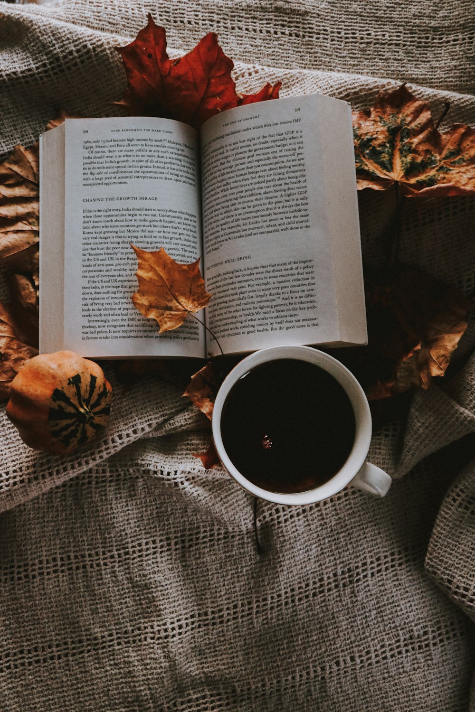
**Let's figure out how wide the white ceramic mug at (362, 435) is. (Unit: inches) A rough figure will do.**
4 in.

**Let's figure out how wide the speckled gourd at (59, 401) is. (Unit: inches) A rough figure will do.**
3 in.

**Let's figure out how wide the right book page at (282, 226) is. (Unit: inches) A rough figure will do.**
5 in.

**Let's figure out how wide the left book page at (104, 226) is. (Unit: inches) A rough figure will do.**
5 in.

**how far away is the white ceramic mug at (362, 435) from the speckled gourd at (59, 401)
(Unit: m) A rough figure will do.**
0.22 m.

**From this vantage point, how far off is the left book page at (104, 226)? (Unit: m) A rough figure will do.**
0.54 m.

